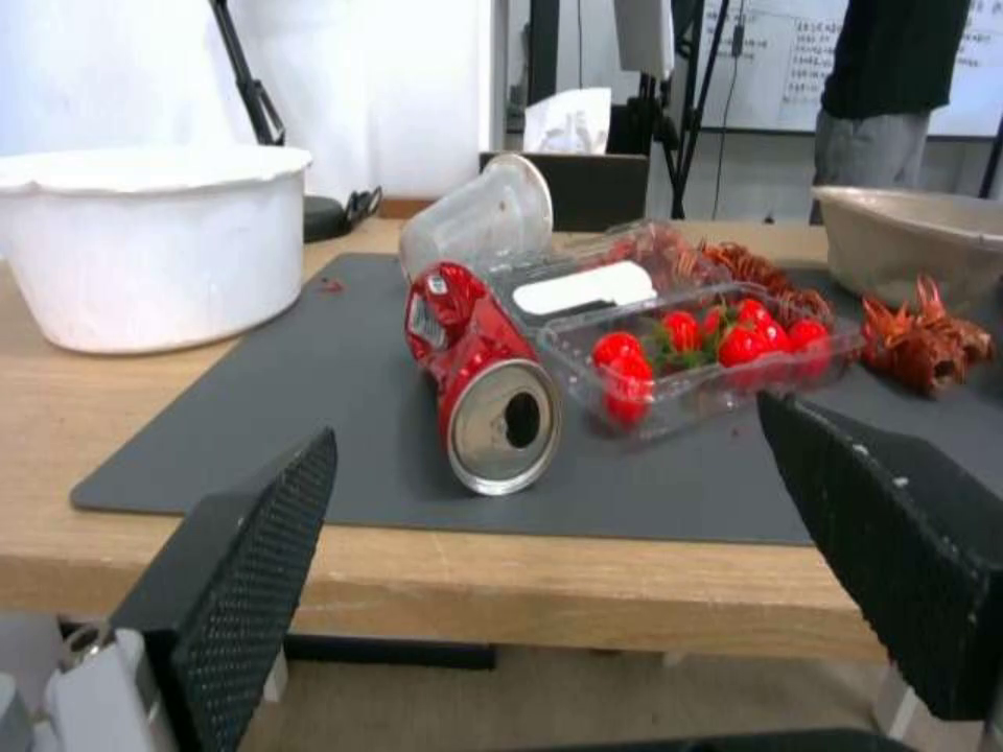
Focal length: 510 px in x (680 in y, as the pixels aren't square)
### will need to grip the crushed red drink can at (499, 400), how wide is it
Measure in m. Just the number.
0.045

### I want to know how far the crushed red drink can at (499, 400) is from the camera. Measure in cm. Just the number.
22.5

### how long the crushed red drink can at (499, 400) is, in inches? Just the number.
5.2

